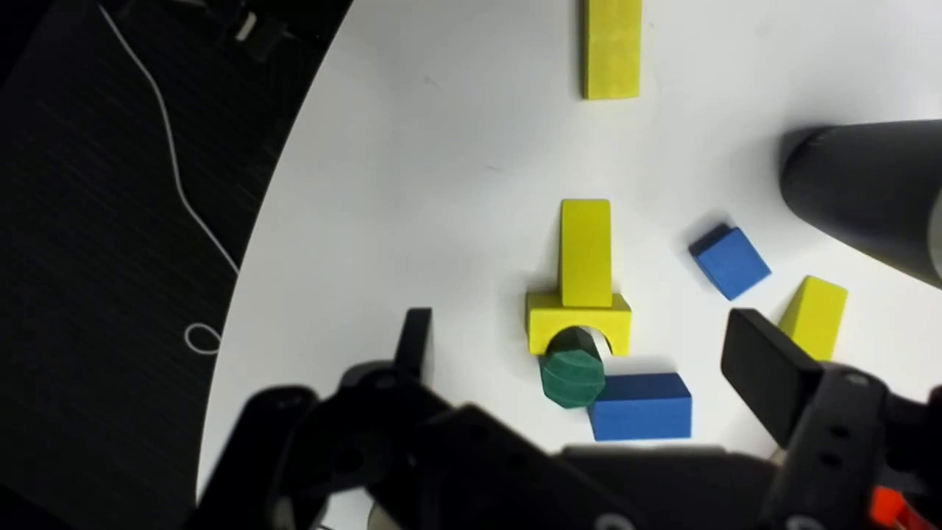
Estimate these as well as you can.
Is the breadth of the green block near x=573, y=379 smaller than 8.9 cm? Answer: Yep
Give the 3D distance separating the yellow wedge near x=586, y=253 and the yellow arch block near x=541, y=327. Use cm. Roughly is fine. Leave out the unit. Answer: 5
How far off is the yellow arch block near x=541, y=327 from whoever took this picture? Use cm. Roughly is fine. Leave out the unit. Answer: 33
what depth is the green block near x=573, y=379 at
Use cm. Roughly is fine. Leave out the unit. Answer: 32
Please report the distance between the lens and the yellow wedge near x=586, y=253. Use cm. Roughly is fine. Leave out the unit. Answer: 33
